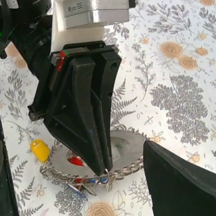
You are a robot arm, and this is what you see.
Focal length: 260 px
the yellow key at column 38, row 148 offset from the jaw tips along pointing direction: 13.3 cm.
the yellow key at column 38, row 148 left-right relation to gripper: Left.
